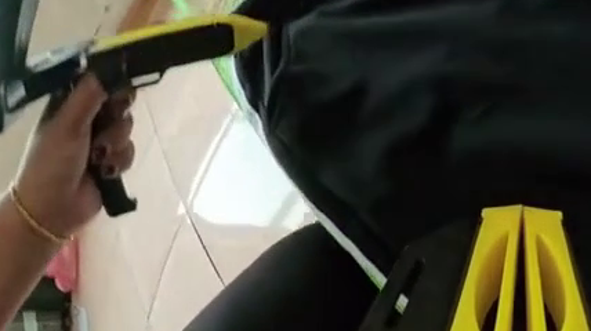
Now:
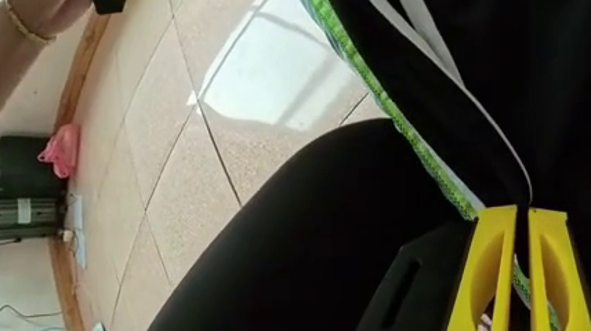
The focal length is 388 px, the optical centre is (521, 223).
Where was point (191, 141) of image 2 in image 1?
[184, 250]
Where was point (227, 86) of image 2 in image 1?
[213, 193]
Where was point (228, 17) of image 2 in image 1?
[207, 128]
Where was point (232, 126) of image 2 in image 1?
[223, 232]
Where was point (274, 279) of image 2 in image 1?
out of view
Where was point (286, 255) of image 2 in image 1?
[252, 329]
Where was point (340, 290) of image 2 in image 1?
out of view
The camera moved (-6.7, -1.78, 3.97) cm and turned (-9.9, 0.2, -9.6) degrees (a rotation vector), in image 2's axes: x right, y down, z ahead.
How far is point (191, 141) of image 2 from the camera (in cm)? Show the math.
Same point in image 1: (184, 250)
Lens distortion: too large to triangulate
Depth ≈ 107.9 cm
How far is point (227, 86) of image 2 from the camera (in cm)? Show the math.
Same point in image 1: (213, 193)
Lens distortion: too large to triangulate
Depth ≈ 102.9 cm
